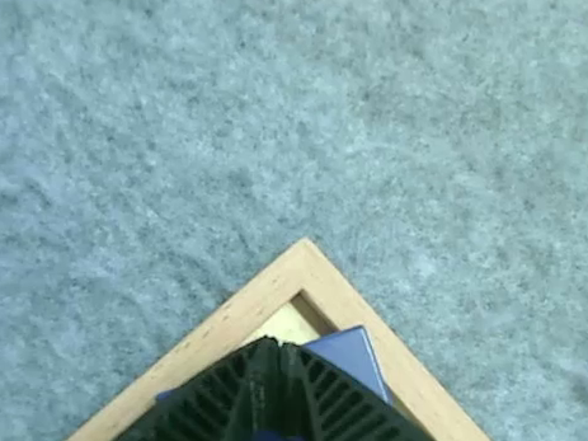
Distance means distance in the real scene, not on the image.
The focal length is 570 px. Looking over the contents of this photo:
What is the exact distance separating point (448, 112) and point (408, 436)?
95 millimetres

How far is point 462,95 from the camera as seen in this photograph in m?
0.159

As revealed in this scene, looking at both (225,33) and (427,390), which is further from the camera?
(225,33)

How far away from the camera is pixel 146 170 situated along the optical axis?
0.474 feet

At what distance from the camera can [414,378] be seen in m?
0.133

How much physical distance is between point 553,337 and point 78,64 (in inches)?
5.53

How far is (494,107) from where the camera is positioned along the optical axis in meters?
0.159

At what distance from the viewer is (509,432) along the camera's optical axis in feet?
0.461

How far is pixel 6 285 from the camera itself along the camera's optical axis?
0.136 m

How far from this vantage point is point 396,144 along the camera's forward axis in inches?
6.05

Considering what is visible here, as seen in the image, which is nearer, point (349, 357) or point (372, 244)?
point (349, 357)

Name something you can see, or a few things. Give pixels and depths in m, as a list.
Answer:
- square wooden tray (304, 261): 0.136 m

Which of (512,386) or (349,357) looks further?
(512,386)

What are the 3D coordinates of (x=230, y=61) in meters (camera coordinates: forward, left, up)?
(0.153, 0.017, 0.041)

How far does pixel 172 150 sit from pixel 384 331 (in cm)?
6.9

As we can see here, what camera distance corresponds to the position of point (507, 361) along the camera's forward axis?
0.144 meters

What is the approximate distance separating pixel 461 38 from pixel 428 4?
0.53 inches

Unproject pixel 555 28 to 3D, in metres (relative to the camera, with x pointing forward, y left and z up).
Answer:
(0.166, -0.076, 0.055)
